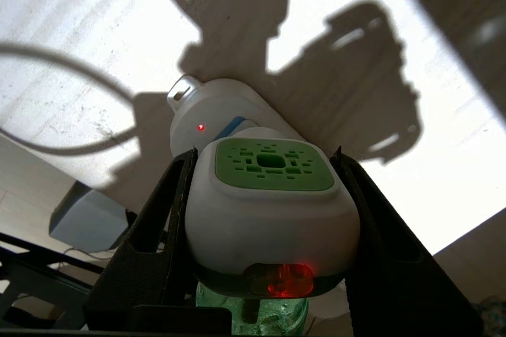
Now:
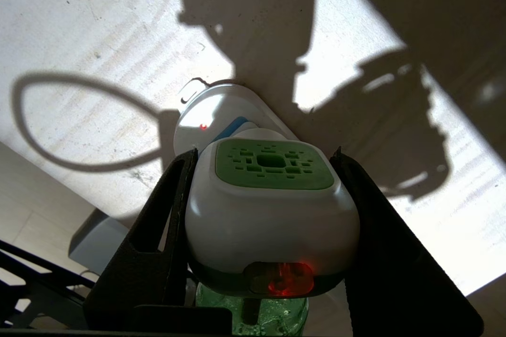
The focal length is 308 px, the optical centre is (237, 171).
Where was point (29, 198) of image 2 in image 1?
[0, 179]
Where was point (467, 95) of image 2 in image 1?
[460, 35]
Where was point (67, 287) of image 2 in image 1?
[50, 266]
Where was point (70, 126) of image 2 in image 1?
[23, 85]
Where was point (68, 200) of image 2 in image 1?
[44, 178]
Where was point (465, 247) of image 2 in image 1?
[452, 195]
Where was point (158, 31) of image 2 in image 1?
out of view
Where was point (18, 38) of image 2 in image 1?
out of view
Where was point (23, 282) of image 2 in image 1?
out of view
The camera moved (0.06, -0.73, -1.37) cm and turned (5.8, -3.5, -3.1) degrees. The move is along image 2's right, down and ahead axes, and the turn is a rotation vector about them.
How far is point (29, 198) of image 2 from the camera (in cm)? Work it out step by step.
Same point in image 1: (0, 179)
Lens distortion: small
Corrected for the turn = (0, 179) rotated by (-5.8, 3.5, 3.1) degrees = (27, 197)
Disparity in x = 27 - 29 = -2 px, too small to triangulate
Depth by eye ~ 109.3 cm
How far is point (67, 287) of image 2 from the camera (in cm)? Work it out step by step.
Same point in image 1: (50, 266)
Lens distortion: small
Corrected for the turn = (50, 266) rotated by (-5.8, 3.5, 3.1) degrees = (63, 287)
Disparity in x = 63 - 67 = -4 px, too small to triangulate
Depth by eye ~ 37.2 cm
